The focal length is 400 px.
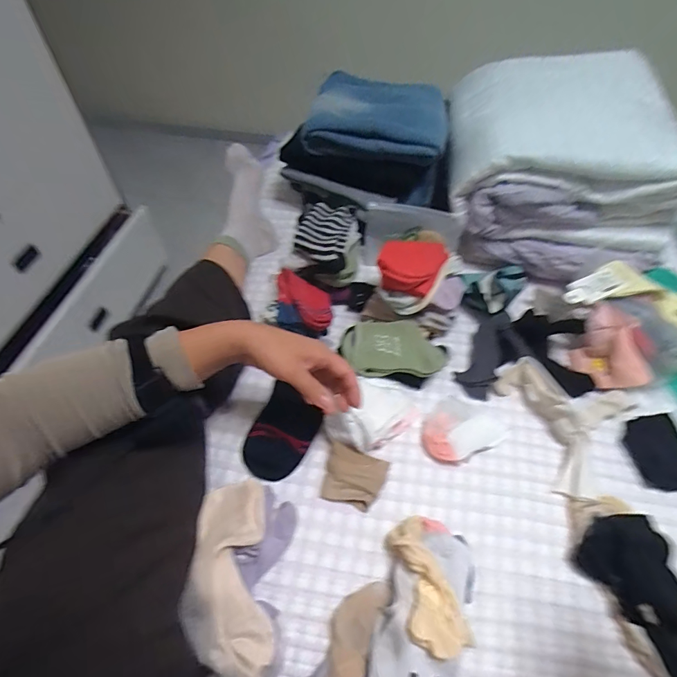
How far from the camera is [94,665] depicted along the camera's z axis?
1.176 feet

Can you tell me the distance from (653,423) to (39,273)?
132.9 centimetres

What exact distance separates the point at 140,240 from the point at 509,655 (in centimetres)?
148.5

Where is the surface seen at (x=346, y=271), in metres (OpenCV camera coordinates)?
(0.013, -0.107, 0.648)

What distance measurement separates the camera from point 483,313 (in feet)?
2.204

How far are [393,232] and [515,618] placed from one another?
578 mm

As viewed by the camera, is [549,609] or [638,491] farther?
[638,491]

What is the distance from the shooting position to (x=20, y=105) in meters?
0.812

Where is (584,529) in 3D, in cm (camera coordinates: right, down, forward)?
(29.2, 22.6, 47.7)

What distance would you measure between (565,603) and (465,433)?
20.6 centimetres

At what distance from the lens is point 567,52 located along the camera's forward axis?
30.80 inches

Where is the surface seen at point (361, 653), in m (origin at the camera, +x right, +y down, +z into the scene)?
(0.023, 0.308, 0.395)

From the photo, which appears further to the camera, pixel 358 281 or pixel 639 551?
pixel 358 281

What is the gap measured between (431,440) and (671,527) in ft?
1.007

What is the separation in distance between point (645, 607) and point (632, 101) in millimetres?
772

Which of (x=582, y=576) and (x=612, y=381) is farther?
(x=612, y=381)

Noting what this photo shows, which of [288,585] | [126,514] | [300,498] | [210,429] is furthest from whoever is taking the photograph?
[210,429]

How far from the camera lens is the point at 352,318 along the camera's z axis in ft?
2.209

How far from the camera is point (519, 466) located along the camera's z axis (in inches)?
20.96

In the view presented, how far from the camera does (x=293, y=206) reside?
0.853 meters

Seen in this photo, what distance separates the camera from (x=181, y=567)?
1.341 feet

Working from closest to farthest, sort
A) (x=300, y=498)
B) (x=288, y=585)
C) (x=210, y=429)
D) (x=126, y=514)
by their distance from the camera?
(x=126, y=514) < (x=288, y=585) < (x=300, y=498) < (x=210, y=429)

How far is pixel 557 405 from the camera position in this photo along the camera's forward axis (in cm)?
54.4
